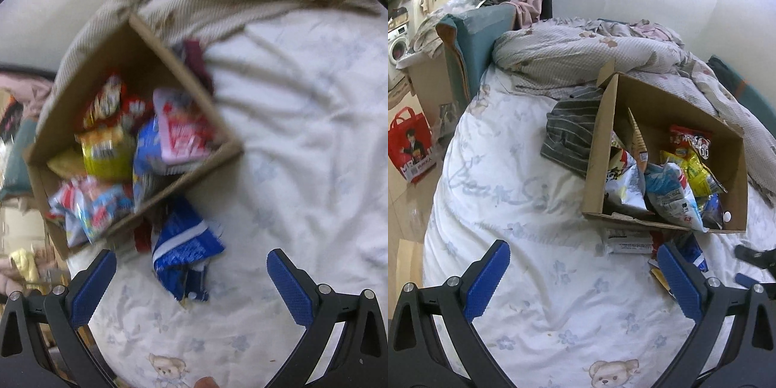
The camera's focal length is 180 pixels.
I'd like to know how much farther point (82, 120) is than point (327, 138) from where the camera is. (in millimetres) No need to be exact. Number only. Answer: 69
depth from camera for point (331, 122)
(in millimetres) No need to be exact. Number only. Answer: 130
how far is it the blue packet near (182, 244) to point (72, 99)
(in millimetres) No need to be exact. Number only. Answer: 229
